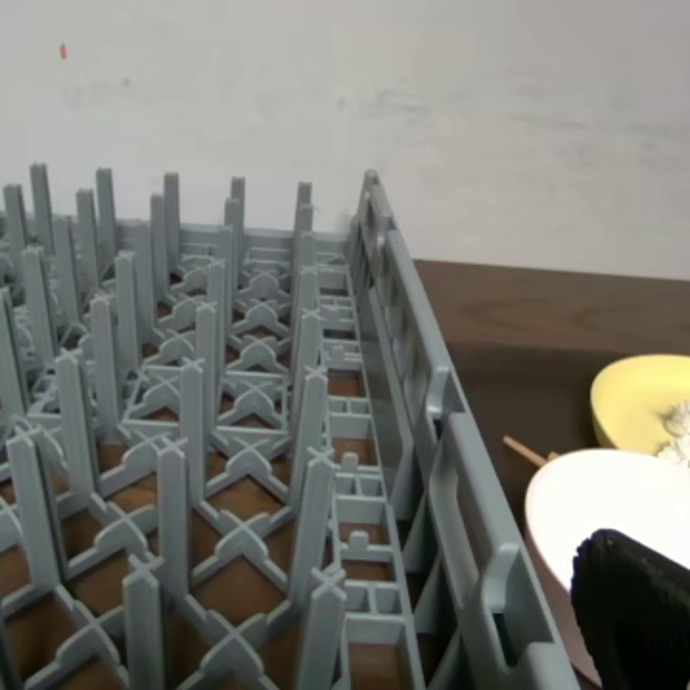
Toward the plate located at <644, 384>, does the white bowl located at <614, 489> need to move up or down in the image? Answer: up
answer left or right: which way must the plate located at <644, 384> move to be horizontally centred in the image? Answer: left
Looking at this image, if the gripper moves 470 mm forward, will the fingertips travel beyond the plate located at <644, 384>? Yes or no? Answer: yes
